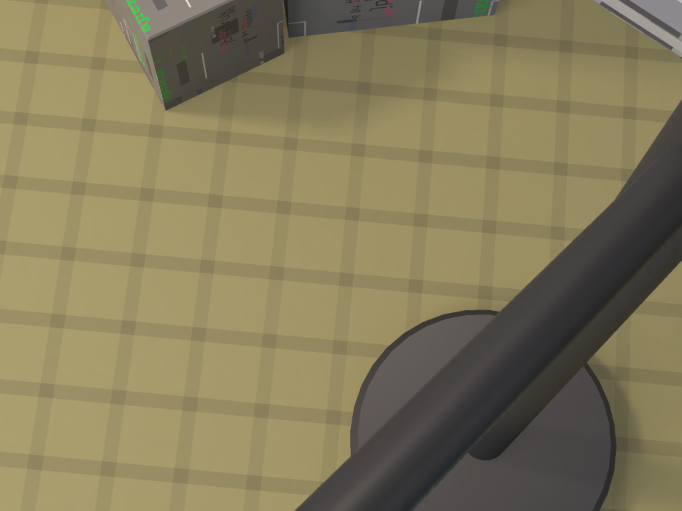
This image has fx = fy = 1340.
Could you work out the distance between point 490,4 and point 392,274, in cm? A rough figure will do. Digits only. 14
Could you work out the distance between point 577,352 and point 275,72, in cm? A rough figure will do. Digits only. 30
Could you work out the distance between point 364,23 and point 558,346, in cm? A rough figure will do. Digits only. 43
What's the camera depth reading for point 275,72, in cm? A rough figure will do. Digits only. 62
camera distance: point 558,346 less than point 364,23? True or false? true
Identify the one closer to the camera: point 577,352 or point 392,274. point 577,352
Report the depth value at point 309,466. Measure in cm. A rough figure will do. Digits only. 57
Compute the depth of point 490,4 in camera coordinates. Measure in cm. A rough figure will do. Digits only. 62
